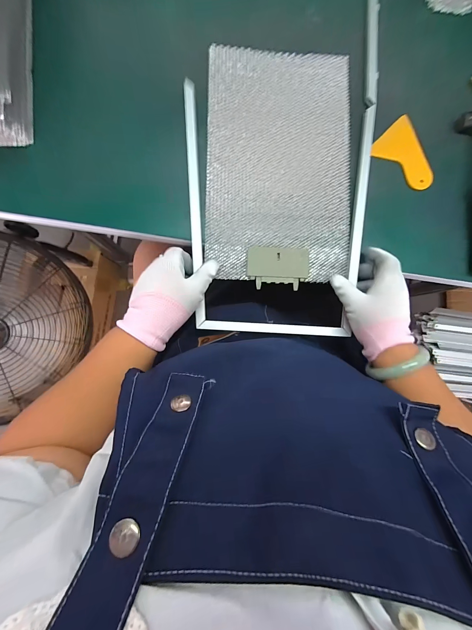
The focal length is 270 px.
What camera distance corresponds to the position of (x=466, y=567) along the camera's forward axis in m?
0.140

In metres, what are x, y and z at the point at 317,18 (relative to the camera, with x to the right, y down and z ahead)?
(0.131, -0.478, 0.437)

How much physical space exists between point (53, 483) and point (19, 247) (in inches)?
26.63

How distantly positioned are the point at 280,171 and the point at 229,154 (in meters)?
0.076

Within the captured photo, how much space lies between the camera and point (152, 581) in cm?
12.3

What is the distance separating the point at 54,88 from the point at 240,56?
0.275 metres

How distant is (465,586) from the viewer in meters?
0.136

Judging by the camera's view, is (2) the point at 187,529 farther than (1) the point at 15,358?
No

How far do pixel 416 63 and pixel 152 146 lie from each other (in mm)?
442

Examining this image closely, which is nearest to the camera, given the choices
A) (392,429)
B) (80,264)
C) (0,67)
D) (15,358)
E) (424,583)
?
(424,583)

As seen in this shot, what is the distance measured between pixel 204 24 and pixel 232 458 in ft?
2.161

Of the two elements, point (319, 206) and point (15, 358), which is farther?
point (15, 358)

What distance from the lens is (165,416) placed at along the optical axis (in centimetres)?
17.9

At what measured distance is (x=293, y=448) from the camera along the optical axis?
18.6 cm

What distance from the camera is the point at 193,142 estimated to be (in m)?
0.368

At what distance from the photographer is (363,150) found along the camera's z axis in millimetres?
385

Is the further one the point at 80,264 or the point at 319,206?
the point at 80,264

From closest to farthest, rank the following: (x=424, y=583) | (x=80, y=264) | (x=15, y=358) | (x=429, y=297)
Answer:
1. (x=424, y=583)
2. (x=15, y=358)
3. (x=80, y=264)
4. (x=429, y=297)

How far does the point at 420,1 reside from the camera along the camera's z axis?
415 mm

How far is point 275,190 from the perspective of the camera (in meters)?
0.383

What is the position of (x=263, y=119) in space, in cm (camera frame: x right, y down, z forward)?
(4.0, -28.2, 39.1)

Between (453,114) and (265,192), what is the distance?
31.9 cm

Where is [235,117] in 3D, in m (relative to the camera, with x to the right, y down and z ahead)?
(0.000, -0.279, 0.383)
